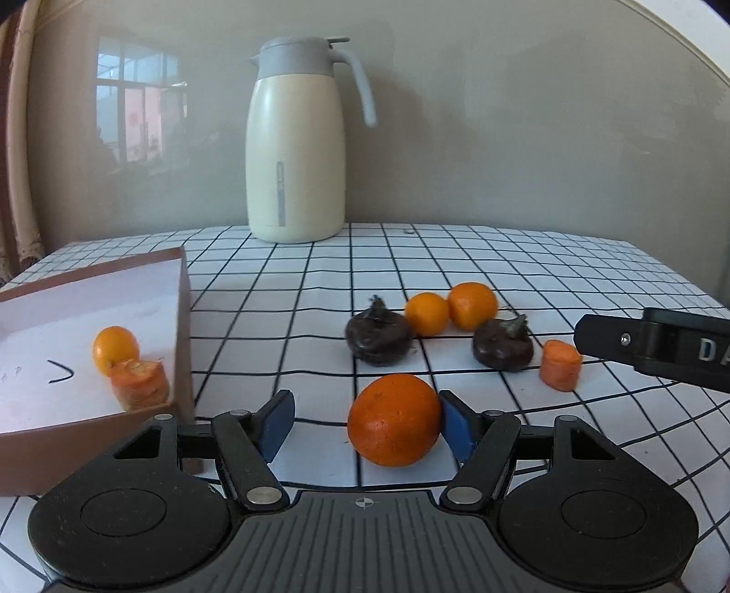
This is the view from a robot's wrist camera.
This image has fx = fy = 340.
**Point to the checked table. Not visible? Then just say "null".**
x=570, y=274

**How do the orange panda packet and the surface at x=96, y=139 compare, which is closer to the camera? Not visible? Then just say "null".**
null

**Check whether the camera can see a large orange. Reply YES or NO.**
YES

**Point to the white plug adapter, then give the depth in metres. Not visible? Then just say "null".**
null

**What distance is the surface at x=129, y=138 from the camera at, in metres?**
The camera is 0.425 m from the surface at x=129, y=138.

**Can the camera see the jug right now? Reply YES or NO.**
YES

